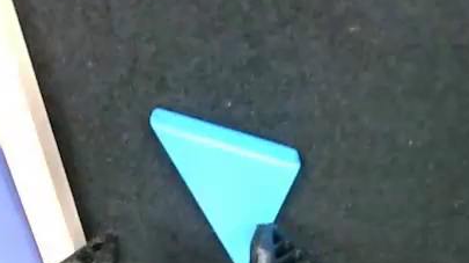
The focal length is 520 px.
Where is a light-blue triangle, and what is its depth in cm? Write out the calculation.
Location: (231, 166)
Edge pixels: (194, 196), (278, 145)
Size in the image = sqrt((278 - 194)**2 + (196 - 145)**2) = 98 px
Actual size ~ 2.5 cm
Distance from the camera = focal length * actual size / size in the image = 520 * 2.5 / 98 = 13.3 cm
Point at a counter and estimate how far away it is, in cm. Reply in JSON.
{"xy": [374, 23], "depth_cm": 11.5}
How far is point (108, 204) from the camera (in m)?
0.142
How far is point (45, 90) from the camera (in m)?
0.128
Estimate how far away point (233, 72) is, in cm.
12.2
